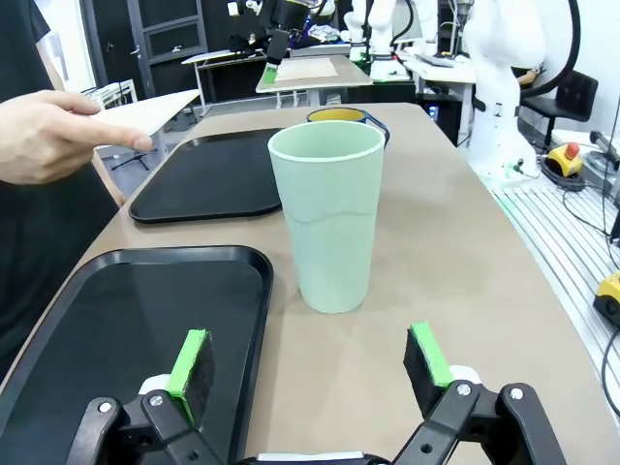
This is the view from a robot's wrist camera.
Can you tell how far the surface at (329, 220) is from the camera? A rough figure will do.
Answer:
Around 25 centimeters.
depth check: the surface at (430, 402) vs the surface at (230, 221), which is farther
Answer:
The surface at (230, 221).
From the camera's point of view, is the surface at (599, 173) or the surface at (325, 34) farther away?
Answer:
The surface at (325, 34).
What depth does the camera see the surface at (492, 57) at? A rough figure will do.
Answer:
Around 65 centimeters.
